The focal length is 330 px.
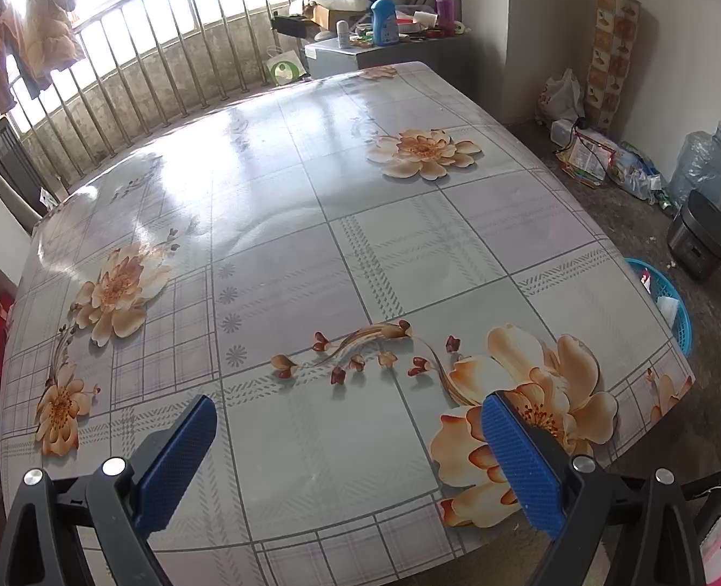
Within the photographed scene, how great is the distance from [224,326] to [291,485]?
114 millimetres

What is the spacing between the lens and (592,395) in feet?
0.498

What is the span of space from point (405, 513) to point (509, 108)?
1.557m

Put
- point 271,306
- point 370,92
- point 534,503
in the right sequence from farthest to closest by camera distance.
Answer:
1. point 370,92
2. point 271,306
3. point 534,503

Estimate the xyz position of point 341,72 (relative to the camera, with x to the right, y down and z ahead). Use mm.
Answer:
(-60, -765, 965)

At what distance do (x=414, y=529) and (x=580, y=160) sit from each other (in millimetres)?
1379

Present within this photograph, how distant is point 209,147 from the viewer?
373mm

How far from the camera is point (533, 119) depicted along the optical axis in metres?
1.273

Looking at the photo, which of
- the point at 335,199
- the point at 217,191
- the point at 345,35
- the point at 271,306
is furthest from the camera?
the point at 345,35

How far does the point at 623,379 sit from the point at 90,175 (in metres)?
2.708

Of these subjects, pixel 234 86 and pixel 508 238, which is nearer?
pixel 508 238

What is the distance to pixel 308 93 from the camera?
17.03 inches

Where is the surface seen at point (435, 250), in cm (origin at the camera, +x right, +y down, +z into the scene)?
(5.3, -3.0, 22.9)

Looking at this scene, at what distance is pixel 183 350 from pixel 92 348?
0.351 feet

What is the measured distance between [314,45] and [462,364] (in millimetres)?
1312

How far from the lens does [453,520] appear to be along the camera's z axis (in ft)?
0.420

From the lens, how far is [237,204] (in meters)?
0.289

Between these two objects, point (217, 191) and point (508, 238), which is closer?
point (508, 238)

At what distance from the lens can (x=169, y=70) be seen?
61.47 inches

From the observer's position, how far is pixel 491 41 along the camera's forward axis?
1.004 meters

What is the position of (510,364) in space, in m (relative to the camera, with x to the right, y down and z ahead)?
(0.086, 0.040, 0.172)

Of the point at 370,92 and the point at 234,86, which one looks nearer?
the point at 370,92

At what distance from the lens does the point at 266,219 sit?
26.9 cm
